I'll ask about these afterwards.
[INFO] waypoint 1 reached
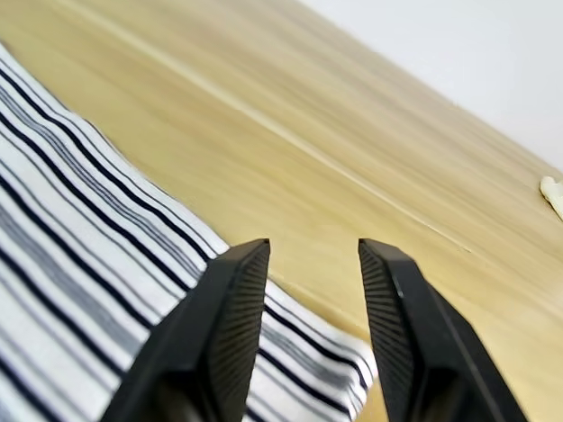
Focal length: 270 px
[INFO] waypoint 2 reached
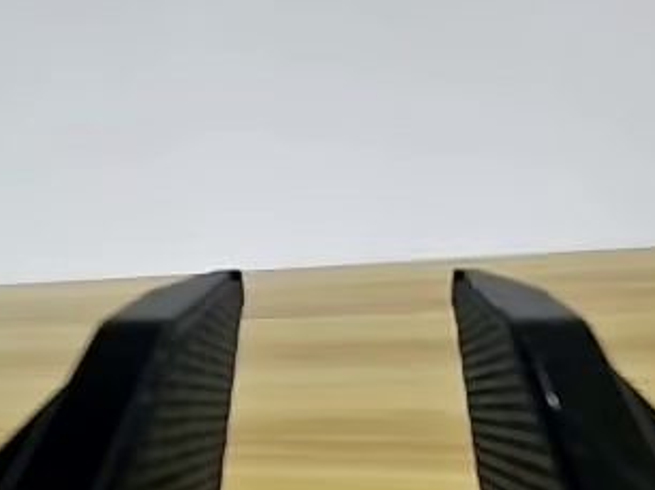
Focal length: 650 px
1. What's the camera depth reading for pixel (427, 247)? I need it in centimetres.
Its depth is about 65.0 cm.
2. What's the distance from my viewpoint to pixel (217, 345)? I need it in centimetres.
Pixel (217, 345) sits about 8.3 cm away.
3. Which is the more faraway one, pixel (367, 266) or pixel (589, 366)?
The more distant is pixel (367, 266).
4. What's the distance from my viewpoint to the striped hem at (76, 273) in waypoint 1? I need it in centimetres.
It's 12.9 cm away.
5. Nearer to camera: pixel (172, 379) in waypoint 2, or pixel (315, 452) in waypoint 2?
Pixel (172, 379) in waypoint 2 is closer.
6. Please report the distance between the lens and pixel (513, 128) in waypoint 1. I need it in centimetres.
About 50.0 cm from the camera.
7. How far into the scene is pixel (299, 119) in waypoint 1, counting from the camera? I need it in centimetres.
Close to 29.0 cm.
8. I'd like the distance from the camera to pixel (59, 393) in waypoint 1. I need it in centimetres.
Roughly 10.2 cm from the viewpoint.
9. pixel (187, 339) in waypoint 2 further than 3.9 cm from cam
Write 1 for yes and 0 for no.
1
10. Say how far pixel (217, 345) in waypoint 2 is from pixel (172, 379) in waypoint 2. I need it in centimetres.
They're about 1.5 cm apart.
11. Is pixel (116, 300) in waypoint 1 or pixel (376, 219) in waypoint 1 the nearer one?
Pixel (116, 300) in waypoint 1 is nearer the lens.
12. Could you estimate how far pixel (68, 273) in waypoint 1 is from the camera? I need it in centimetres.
About 12.8 cm from the camera.
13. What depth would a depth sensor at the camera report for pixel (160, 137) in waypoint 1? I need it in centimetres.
Close to 20.3 cm.
